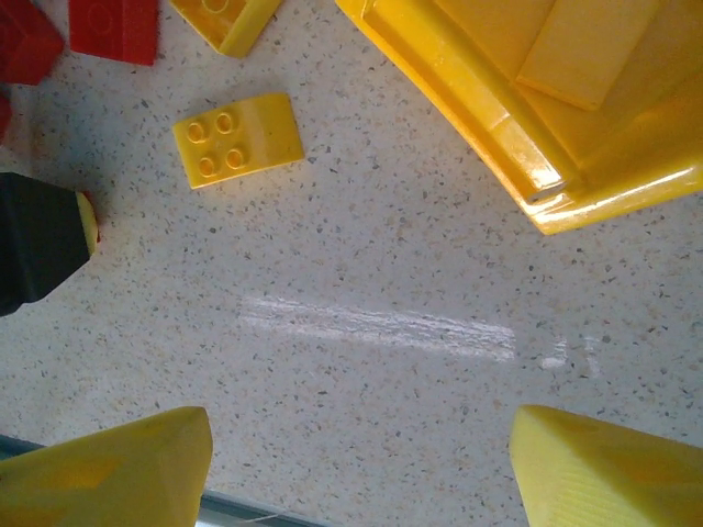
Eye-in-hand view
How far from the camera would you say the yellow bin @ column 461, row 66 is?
Roughly 142 mm
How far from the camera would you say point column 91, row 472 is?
Roughly 70 mm
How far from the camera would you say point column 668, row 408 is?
Roughly 196 mm
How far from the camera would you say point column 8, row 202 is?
Roughly 187 mm
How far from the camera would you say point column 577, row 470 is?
Roughly 68 mm
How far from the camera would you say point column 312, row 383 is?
Roughly 248 mm
